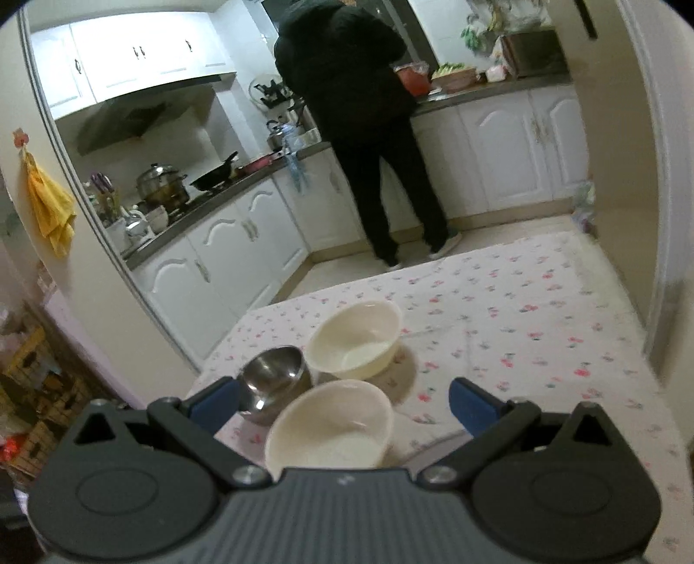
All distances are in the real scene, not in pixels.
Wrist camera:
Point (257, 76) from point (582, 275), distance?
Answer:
Around 2.34 m.
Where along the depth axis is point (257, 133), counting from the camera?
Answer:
Point (257, 133) sits about 2.02 m away.
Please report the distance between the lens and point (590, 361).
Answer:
Depth: 0.21 m.
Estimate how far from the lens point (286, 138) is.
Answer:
I'd estimate 1.67 m.
